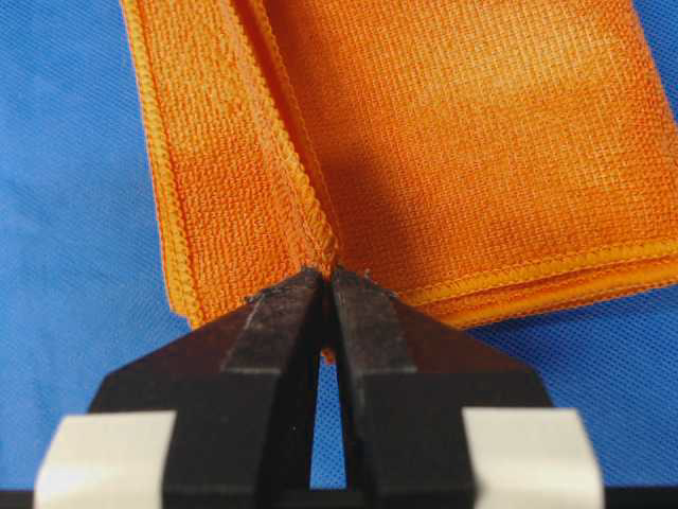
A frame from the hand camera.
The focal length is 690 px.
Which one is more distant from the lens: the spot at pixel <673, 470> or the spot at pixel <67, 437>? Reply in plain English.
Answer:
Of the two, the spot at pixel <673, 470> and the spot at pixel <67, 437>, the farther is the spot at pixel <673, 470>.
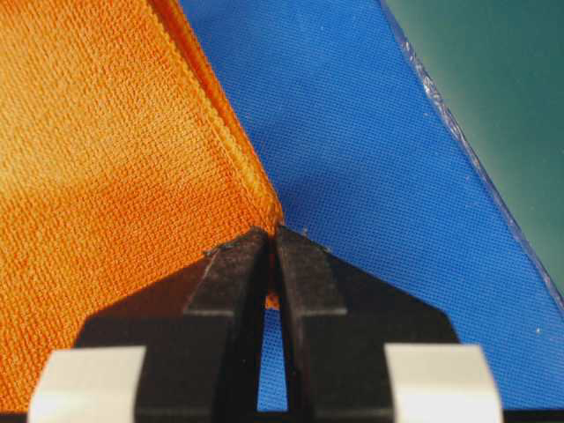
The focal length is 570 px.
Which one is more distant from the lens: the spot at pixel <162, 388> or the spot at pixel <561, 78>? Reply in plain English.
Answer:
Of the two, the spot at pixel <162, 388> and the spot at pixel <561, 78>, the farther is the spot at pixel <561, 78>.
